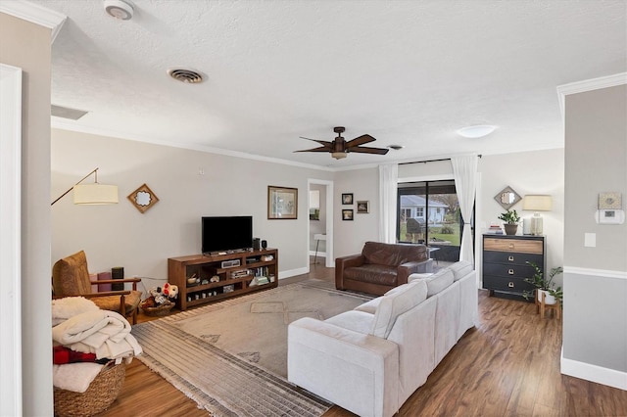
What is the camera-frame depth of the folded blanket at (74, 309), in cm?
242.0
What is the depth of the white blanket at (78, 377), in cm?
209.2
